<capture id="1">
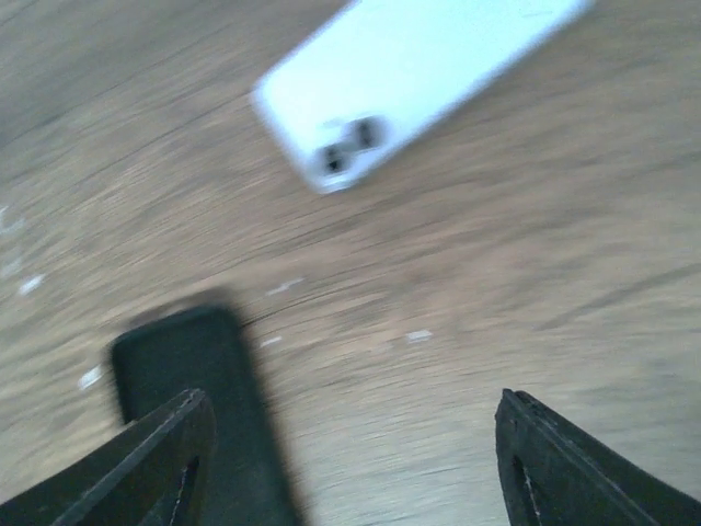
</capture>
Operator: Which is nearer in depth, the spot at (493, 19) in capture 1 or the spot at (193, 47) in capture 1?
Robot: I'd say the spot at (493, 19) in capture 1.
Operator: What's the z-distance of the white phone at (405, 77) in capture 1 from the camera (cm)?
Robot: It's roughly 19.1 centimeters from the lens.
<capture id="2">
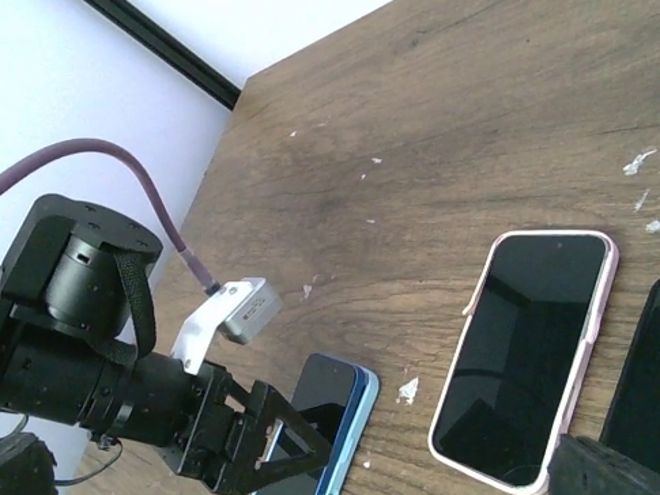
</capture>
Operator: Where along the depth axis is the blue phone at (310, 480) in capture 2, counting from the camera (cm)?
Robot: 36.2 centimeters or so.
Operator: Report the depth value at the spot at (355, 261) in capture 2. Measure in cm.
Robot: Somewhere near 46.6 centimeters.
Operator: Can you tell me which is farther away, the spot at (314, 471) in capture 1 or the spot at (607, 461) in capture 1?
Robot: It would be the spot at (314, 471) in capture 1.
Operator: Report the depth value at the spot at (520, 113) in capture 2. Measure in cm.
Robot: 41.2 centimeters or so.
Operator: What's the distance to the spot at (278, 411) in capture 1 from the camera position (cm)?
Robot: Its depth is about 20.3 centimeters.
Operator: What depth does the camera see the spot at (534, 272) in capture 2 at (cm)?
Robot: About 32.6 centimeters.
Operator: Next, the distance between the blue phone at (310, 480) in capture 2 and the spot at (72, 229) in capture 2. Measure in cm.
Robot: Around 23.2 centimeters.
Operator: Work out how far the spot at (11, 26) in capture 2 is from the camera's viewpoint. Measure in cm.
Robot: 70.5 centimeters.
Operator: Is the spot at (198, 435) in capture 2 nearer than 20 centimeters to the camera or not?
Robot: No.
